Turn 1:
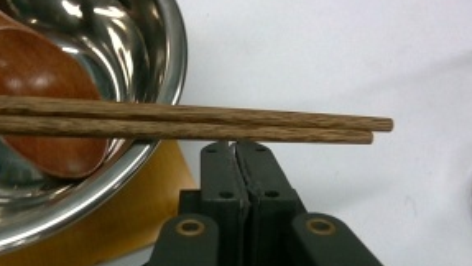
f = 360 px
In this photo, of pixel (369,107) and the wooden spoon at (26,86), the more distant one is pixel (369,107).
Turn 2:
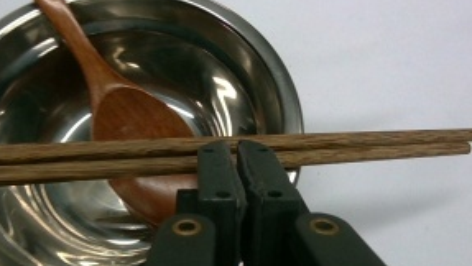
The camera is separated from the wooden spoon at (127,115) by 15.0 centimetres.
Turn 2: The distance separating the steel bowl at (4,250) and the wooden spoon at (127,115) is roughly 6.8 centimetres.
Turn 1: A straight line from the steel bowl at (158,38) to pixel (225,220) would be 7.8 centimetres long.
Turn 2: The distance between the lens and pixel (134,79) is 17.1 centimetres.
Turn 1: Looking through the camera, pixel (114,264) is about 13.5 centimetres away.
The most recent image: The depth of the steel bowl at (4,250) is 10.8 centimetres.
